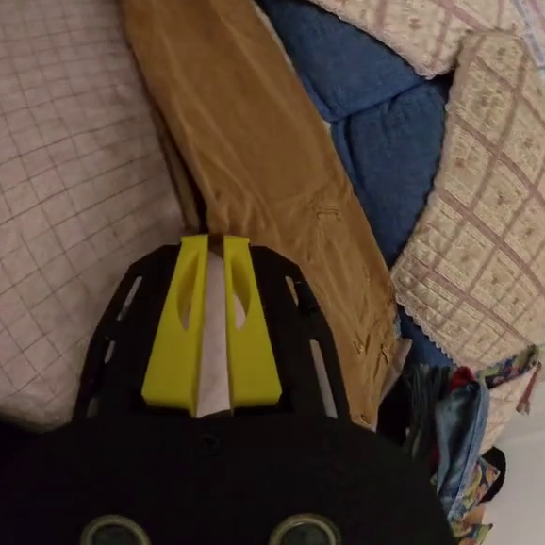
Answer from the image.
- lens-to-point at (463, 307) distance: 0.656 m.
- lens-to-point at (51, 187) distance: 0.129 m.
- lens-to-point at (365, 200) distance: 0.600 m.
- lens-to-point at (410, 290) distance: 0.660 m.
